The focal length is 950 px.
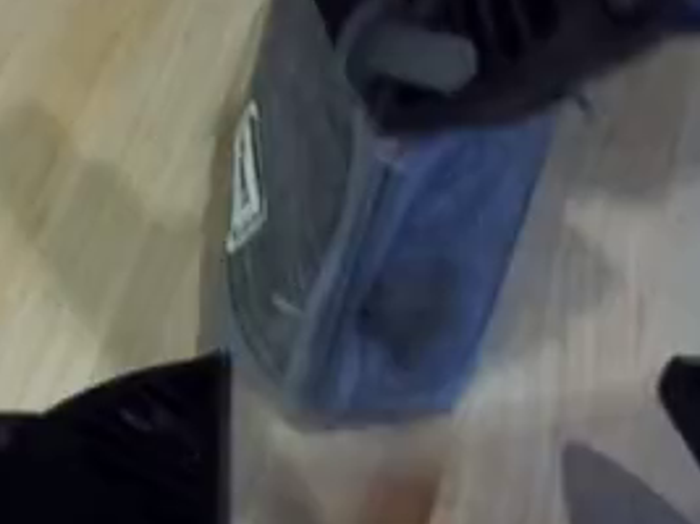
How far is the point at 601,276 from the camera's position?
30.6 centimetres

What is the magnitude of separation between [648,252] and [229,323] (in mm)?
133

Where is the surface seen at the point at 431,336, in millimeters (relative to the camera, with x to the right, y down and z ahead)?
(20, 19, 247)

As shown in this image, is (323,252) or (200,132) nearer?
(323,252)

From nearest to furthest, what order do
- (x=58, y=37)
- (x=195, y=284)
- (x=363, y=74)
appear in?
(x=363, y=74)
(x=195, y=284)
(x=58, y=37)

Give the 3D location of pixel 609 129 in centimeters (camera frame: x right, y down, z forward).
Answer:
(8.6, -4.4, 33.5)

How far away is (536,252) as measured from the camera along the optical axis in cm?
30.9

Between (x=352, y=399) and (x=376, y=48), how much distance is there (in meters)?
0.111

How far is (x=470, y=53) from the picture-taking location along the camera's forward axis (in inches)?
5.84

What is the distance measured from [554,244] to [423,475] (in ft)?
0.289

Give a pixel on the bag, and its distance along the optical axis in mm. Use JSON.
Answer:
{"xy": [378, 271], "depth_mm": 225}

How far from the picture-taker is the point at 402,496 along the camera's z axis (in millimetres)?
267

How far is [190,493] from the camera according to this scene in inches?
5.73

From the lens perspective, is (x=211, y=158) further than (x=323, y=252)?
Yes

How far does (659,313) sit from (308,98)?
0.139m

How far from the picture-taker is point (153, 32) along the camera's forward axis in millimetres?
342

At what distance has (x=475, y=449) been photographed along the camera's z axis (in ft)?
0.902

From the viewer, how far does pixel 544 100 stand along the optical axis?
14.4cm
